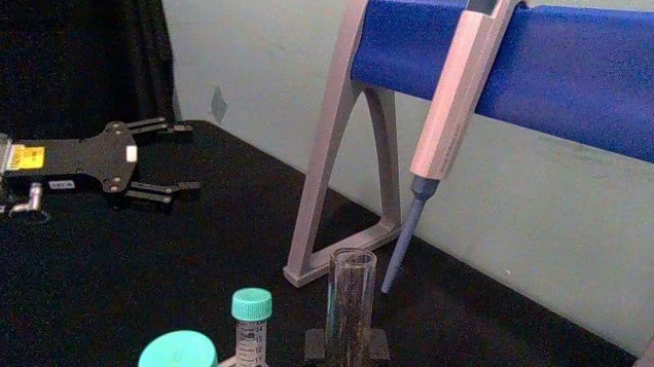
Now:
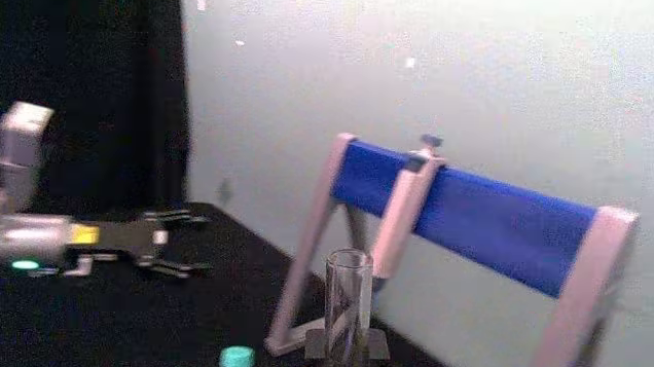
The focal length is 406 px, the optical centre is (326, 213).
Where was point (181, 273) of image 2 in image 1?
[163, 198]
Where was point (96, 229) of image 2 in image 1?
[43, 150]
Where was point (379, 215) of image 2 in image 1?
[424, 94]
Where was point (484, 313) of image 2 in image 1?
[553, 215]
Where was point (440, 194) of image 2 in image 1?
[518, 48]
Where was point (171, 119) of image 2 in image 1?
[143, 23]
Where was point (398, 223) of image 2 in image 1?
[458, 97]
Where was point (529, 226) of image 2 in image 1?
out of view
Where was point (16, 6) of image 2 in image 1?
out of view
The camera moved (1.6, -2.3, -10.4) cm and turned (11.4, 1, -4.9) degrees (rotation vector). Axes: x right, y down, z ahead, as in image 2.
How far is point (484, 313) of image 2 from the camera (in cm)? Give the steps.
Same point in image 1: (553, 215)
Lens distortion: small
With the camera's turn undone = (553, 215) rotated by (-11.4, -1, 4.9) degrees = (545, 316)
Disparity in x = 545 − 484 = 61 px
Pixels from centre = 545 − 326 = 219 px
Depth = (focal length × move right − pixels from centre × move ahead) ÷ disparity = (406 × 1.6 − 219 × (-10.4)) ÷ 61 = (649.6 − (-2277.6)) ÷ 61 = 2927.2 ÷ 61 = 48.0 cm
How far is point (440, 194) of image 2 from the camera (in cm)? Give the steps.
Same point in image 1: (518, 48)
Lens distortion: small
With the camera's turn undone = (518, 48) rotated by (-11.4, -1, 4.9) degrees = (509, 152)
Disparity in x = 509 − 440 = 69 px
Pixels from centre = 509 − 326 = 183 px
Depth = (focal length × move right − pixels from centre × move ahead) ÷ disparity = (406 × 1.6 − 183 × (-10.4)) ÷ 69 = (649.6 − (-1903.2)) ÷ 69 = 2552.8 ÷ 69 = 37.0 cm
